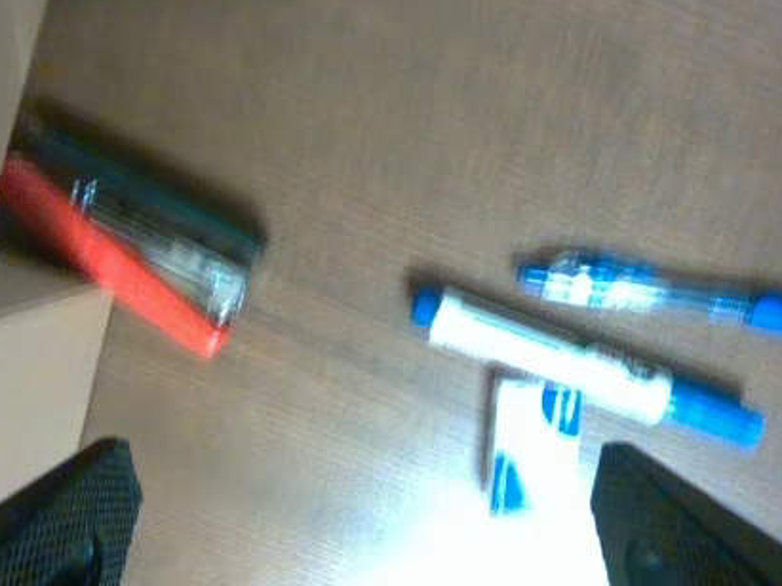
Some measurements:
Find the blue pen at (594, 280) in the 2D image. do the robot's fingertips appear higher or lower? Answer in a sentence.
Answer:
The robot's fingertips are lower in the 2D image.
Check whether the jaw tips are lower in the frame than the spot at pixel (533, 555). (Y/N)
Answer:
N.
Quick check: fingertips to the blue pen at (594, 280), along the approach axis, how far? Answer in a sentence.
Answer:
Depth-wise, along the approach, the blue pen at (594, 280) lies in front of the fingers by 13.6 centimeters.
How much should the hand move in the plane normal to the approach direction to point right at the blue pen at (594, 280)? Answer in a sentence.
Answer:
Aligning the claw with the blue pen at (594, 280) in the end effector's frame takes 8.5 centimeters to the right and 3.9 centimeters down.
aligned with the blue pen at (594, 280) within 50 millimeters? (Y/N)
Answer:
N.
